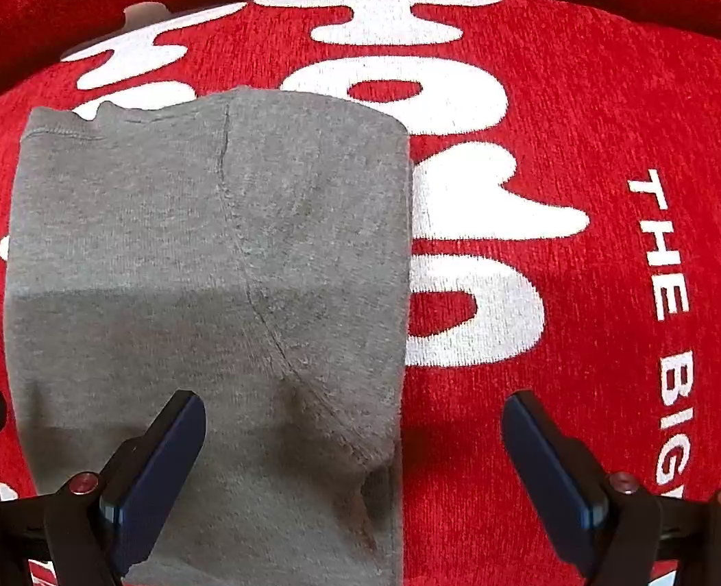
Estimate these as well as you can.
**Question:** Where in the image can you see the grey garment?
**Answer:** (212, 296)

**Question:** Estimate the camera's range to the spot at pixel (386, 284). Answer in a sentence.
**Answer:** It's roughly 177 mm from the lens.

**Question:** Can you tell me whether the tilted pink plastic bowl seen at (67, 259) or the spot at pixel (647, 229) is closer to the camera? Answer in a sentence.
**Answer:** The camera can't see the tilted pink plastic bowl from here.

